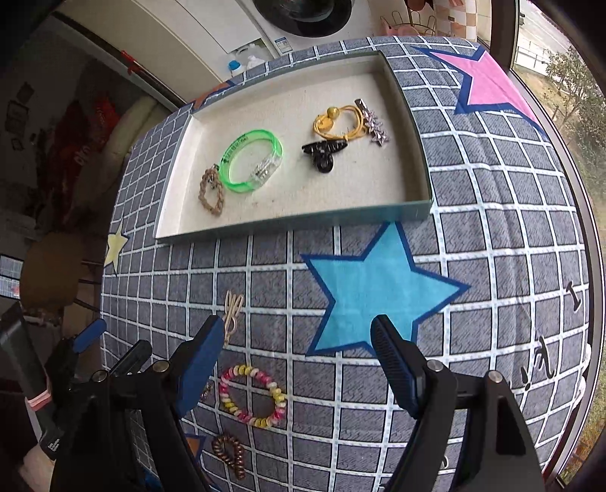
How far off is the spot at pixel 183,196 from whoever took this picture? Roughly is fine. Reply in plain English. Answer: About 11 in.
Tell me the distance from the viewpoint to the spot at pixel 347,356. Roughly is fine. Reply in plain English. Answer: Around 7 in.
What's the distance from my viewpoint to the spot at pixel 200,302? Roughly is fine. Reply in plain English. Answer: Maybe 9 in.
distance from camera to the spot at pixel 260,294? Roughly is fine. Reply in plain English. Answer: 8 in.
